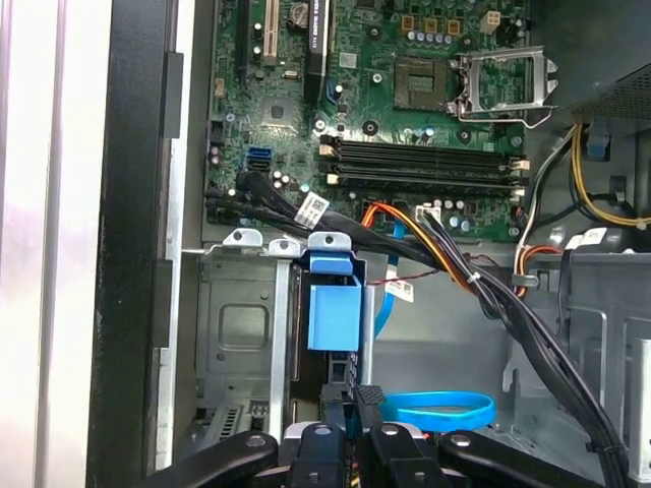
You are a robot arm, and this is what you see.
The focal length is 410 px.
Question: Of the point at <551, 438> and the point at <309, 471>, which lies nearer to the camera?
Answer: The point at <309, 471>

Question: How far off is the point at <100, 202> from the point at <560, 418>?
Answer: 0.302 m

Question: Do you think the point at <100, 202> or the point at <595, 49> is closer to the camera?
Answer: The point at <100, 202>

Question: What depth would a depth sensor at the camera report for the point at <57, 200>?
Answer: 0.305 m

Question: From the point at <57, 200>, how far is the point at <551, 438>?
Answer: 0.400 m

Question: Camera distance of the point at <146, 455>?
Answer: 0.142 m

